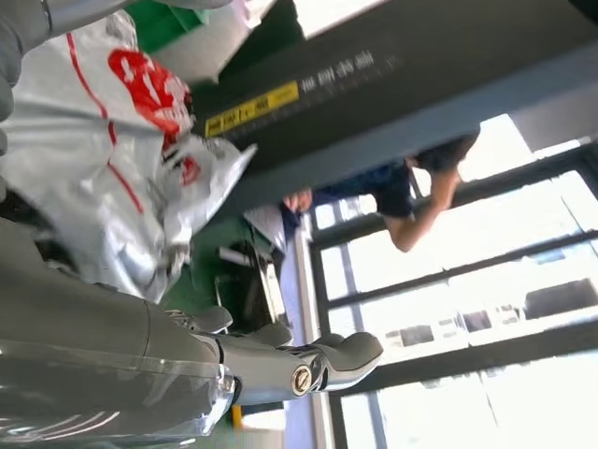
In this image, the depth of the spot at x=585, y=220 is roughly 8.8 ft.
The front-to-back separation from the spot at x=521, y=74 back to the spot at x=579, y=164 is 8.3 ft.
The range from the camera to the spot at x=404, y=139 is 1.0 ft.
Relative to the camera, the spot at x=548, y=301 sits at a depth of 8.5 ft.
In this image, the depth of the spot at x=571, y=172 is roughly 9.3 ft.
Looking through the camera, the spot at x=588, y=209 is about 8.8 ft away.
